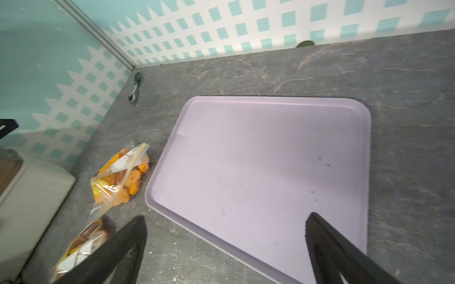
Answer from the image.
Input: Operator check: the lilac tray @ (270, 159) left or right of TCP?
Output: Right.
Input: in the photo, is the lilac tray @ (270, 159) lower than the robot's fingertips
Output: No.
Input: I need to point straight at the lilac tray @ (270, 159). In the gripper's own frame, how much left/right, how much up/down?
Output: 8.3 cm right, then 7.2 cm down.
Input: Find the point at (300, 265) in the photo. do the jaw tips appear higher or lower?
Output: Higher.
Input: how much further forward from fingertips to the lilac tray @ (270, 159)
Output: About 17.7 cm.
